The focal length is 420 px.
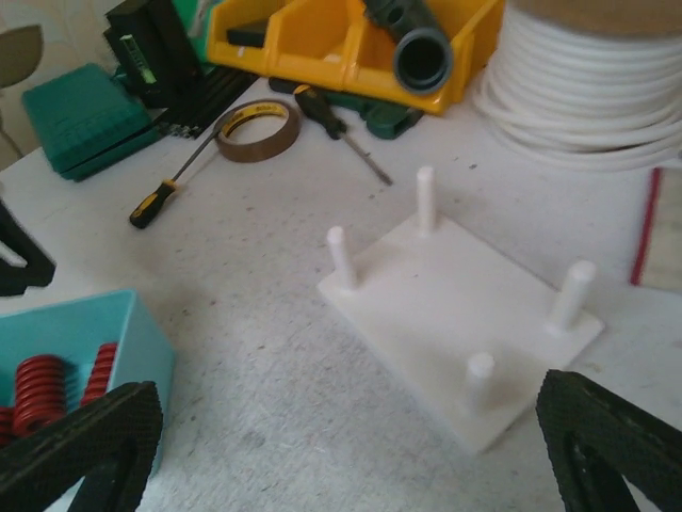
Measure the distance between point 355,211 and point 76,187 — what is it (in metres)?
0.338

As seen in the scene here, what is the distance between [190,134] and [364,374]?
369mm

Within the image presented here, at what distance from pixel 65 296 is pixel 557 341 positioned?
40.1 cm

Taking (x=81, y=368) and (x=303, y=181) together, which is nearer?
(x=81, y=368)

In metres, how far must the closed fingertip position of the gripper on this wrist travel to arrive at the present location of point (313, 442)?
0.183

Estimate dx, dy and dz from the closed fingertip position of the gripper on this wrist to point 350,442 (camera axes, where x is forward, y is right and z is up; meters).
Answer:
(0.159, 0.007, -0.083)

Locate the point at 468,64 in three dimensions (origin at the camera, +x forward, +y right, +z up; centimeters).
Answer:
(42.4, 13.5, 19.6)

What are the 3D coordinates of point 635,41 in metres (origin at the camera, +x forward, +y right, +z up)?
(0.292, 0.212, 0.152)

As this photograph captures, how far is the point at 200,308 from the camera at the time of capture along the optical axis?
1.107 feet

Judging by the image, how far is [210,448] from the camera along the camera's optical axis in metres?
0.264

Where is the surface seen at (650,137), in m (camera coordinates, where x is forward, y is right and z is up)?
(0.341, 0.260, 0.097)

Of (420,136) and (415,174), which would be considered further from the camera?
(420,136)

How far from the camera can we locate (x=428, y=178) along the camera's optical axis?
290mm

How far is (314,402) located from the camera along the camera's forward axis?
0.274 meters

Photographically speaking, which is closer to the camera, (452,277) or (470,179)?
(452,277)

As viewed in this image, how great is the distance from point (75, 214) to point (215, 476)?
335 mm

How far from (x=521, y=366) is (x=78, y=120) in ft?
1.728

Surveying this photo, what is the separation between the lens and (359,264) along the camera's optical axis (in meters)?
0.324

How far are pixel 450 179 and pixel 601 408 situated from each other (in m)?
0.335

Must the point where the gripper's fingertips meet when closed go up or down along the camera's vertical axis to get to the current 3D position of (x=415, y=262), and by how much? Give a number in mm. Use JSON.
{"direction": "up", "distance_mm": 26}

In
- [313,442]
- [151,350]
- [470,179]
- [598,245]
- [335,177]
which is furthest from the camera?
[335,177]

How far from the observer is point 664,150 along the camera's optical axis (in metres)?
0.352

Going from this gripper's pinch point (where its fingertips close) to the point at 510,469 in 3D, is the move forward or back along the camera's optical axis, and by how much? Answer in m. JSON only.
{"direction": "forward", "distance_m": 0.136}

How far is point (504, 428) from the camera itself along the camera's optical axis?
0.769 ft

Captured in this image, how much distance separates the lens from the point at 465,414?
24.0 cm

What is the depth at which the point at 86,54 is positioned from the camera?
2.047 feet

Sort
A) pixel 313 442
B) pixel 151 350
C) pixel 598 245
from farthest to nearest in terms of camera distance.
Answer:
pixel 598 245
pixel 151 350
pixel 313 442
